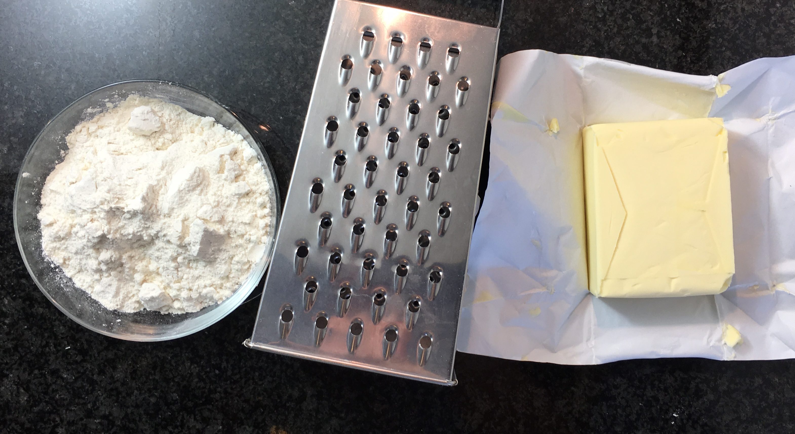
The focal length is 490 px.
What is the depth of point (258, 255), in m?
0.27
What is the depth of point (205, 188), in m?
0.26
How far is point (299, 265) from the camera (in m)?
0.25
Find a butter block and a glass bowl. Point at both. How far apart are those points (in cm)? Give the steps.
Butter block: pixel (657, 208), depth: about 27.3 cm
Glass bowl: pixel (56, 276), depth: about 27.6 cm
Gap in the image plane: about 33.6 cm
Depth gap = 27.6 - 27.3 = 0.3 cm
Straight-line distance = sqrt(gap in the image plane^2 + depth gap^2) = sqrt(33.6^2 + 0.3^2) = 33.6 cm
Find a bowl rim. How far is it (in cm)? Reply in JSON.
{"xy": [274, 212], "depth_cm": 27.3}
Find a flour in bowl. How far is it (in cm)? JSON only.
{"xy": [156, 208], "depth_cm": 25.5}
